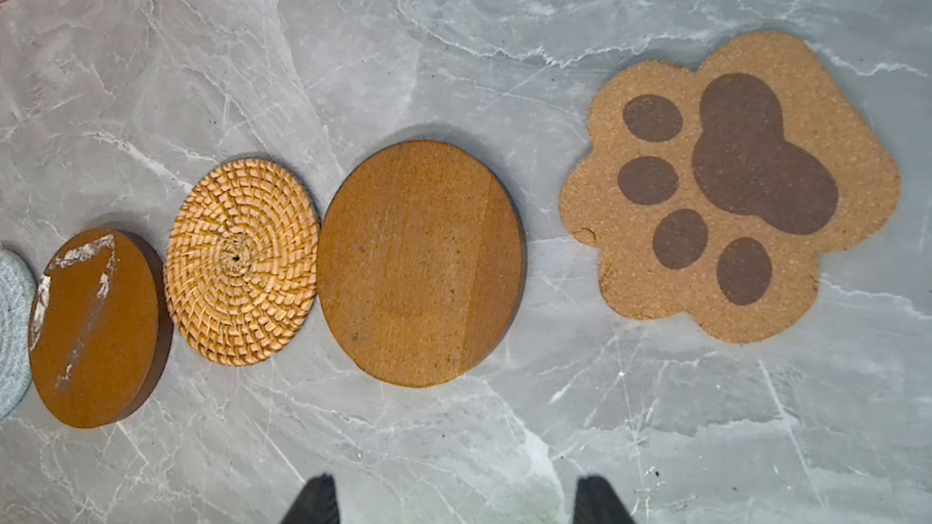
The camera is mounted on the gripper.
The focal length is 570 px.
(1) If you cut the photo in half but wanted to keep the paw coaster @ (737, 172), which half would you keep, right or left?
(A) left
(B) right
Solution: B
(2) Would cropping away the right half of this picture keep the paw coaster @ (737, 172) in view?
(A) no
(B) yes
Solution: A
